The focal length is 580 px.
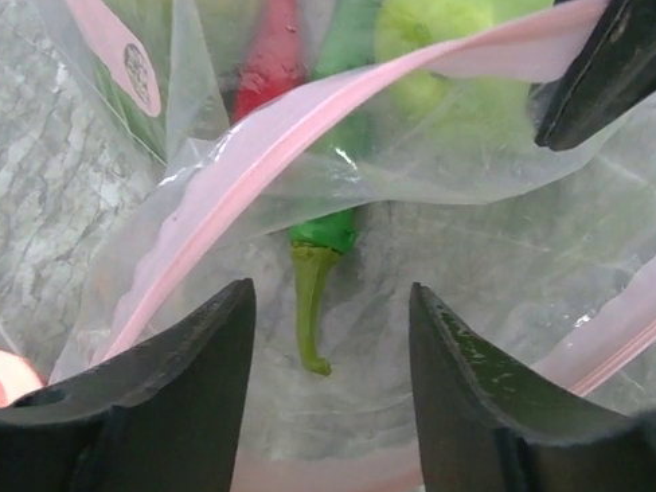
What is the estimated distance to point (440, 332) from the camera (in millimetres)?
105

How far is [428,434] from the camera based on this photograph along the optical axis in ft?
0.357

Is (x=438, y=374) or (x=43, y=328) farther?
(x=43, y=328)

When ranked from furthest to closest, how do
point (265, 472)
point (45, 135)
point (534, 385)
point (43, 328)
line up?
point (45, 135) > point (43, 328) > point (265, 472) > point (534, 385)

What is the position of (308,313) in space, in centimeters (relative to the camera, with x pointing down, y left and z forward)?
(2.5, 0.7, 21.4)

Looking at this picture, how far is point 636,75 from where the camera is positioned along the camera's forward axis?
0.293ft

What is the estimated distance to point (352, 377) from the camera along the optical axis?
0.212 meters

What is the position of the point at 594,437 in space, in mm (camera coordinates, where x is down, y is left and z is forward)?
(14, -19, 41)

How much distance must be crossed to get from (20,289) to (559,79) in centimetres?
23.1

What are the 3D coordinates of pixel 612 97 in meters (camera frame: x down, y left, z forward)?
(-0.025, -0.048, 0.095)

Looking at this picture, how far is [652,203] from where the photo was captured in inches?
8.45

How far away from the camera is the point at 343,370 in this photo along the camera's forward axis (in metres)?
0.213

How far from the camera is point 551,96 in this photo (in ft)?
0.343

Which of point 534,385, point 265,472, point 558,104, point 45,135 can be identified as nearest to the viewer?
point 534,385

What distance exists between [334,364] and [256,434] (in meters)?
0.037

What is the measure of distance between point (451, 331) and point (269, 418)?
0.400 feet

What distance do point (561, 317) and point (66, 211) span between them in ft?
0.690

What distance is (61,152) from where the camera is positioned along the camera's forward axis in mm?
272

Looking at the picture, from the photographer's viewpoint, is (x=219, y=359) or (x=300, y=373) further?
(x=300, y=373)

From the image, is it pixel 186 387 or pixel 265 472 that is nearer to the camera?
pixel 186 387

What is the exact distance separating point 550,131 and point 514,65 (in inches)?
0.93

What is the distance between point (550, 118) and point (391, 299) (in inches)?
4.80

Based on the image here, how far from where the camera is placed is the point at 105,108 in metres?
0.277
